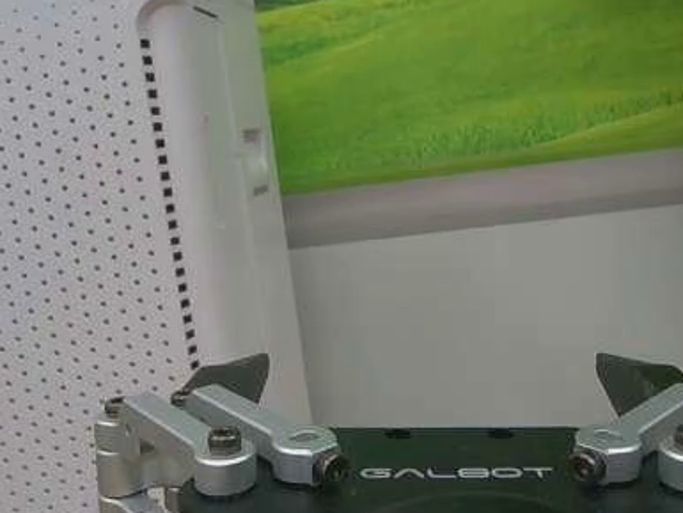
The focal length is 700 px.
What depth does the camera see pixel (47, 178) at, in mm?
The depth is 617 mm.
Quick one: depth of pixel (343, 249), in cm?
Approximately 109.1 cm.
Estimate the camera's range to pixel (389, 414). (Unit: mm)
Approximately 1132 mm.
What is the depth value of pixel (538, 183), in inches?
Depth: 40.3 in.
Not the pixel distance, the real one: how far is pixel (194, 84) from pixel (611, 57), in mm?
They're about 642 mm apart.
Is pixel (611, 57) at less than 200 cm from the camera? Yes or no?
yes
